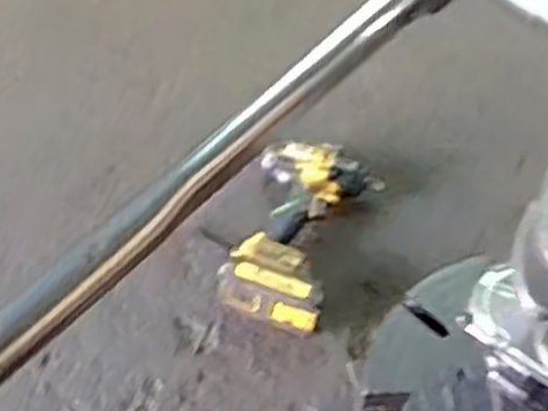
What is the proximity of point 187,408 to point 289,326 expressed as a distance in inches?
5.95

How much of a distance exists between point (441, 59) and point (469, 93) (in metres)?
0.073

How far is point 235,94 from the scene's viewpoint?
1169mm

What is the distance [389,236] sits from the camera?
1044 mm

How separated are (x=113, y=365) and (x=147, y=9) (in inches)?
21.84

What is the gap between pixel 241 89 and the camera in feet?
3.872

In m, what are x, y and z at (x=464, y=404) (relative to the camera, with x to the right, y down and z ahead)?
(0.152, 0.160, 0.686)

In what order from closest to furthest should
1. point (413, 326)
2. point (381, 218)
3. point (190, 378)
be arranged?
point (413, 326) → point (190, 378) → point (381, 218)

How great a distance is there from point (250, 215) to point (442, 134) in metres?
0.285

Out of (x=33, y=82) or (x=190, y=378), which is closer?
(x=190, y=378)

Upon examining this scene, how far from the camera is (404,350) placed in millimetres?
730

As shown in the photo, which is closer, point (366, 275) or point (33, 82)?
point (366, 275)

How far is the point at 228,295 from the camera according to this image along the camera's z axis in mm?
958

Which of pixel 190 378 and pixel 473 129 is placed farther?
pixel 473 129

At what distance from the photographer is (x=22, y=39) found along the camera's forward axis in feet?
3.888

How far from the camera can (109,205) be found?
1.073 m

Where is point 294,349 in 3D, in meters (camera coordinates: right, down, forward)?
(0.023, 0.166, 0.977)

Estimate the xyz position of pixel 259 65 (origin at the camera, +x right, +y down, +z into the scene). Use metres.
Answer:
(-0.021, -0.203, 1.204)

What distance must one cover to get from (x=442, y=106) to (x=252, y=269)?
416 mm

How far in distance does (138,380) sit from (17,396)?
0.136 meters

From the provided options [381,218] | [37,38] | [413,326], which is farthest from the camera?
[37,38]

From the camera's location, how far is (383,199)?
1.070 meters

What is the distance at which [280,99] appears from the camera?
1.154 feet
